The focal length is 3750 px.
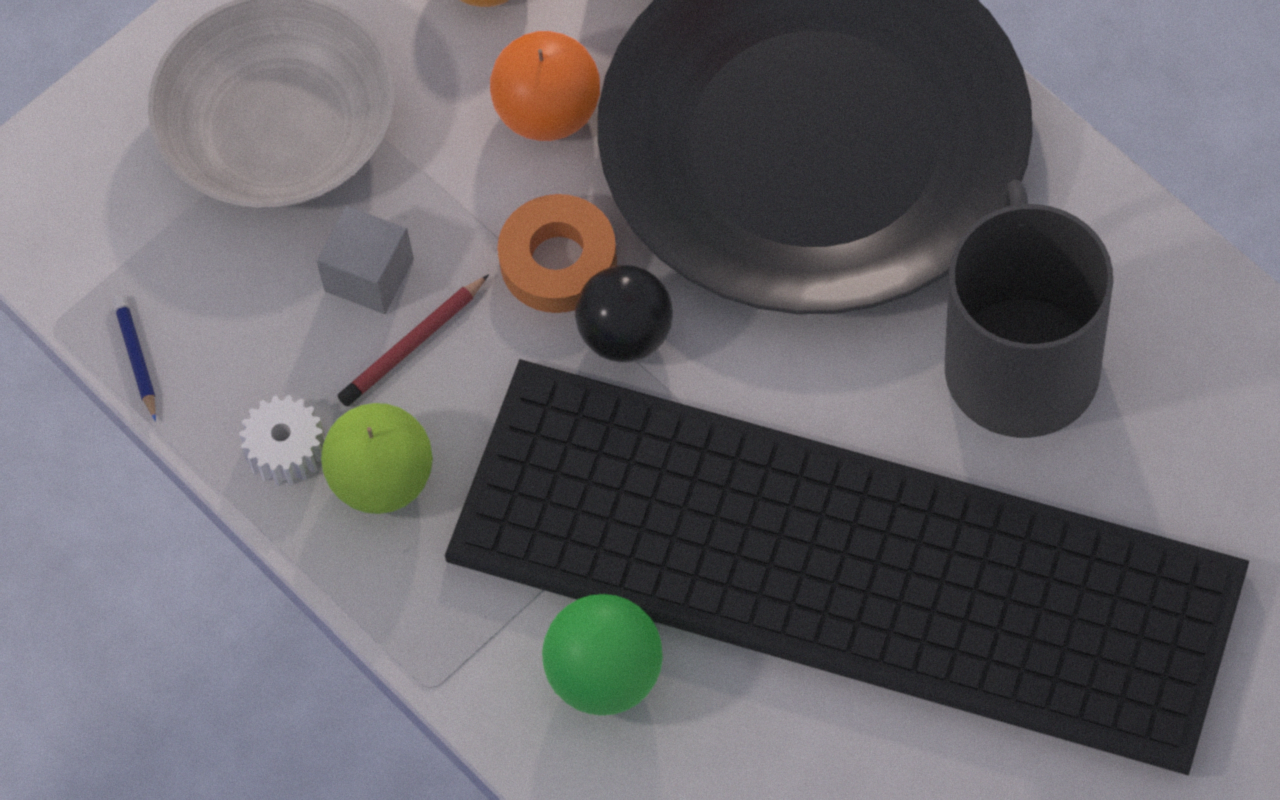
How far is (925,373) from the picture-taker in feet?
7.145

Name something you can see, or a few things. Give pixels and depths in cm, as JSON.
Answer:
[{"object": "ball", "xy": [624, 313], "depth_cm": 214.2}, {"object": "plate", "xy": [812, 143], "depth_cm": 224.3}]

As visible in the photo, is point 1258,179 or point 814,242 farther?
point 1258,179

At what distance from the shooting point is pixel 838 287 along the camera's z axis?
2.187 m

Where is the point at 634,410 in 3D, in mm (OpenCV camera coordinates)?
(-3, 6, 2156)

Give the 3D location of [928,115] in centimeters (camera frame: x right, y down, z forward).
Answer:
(17.3, -17.0, 224.8)

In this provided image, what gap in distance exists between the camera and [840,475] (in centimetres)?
213.2

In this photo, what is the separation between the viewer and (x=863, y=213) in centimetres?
222.1

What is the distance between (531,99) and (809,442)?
0.265 meters

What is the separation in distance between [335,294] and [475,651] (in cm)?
24.4

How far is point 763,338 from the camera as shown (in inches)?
86.33

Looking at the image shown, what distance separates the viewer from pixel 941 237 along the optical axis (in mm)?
2199

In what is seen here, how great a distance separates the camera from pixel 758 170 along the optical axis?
223.7 cm

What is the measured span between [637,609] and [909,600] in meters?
0.155

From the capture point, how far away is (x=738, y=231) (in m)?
2.219

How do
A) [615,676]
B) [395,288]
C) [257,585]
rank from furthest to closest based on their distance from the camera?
[257,585] > [395,288] > [615,676]

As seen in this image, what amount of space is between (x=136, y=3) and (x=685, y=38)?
1200 mm

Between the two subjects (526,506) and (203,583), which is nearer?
(526,506)
